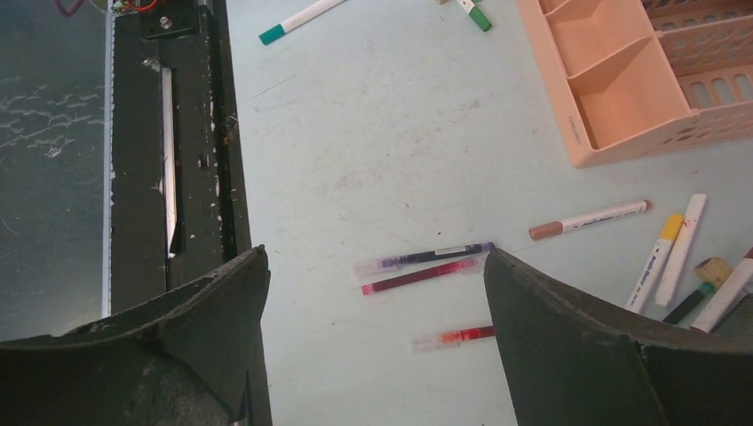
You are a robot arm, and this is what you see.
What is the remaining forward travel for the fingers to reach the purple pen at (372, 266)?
11.9 centimetres
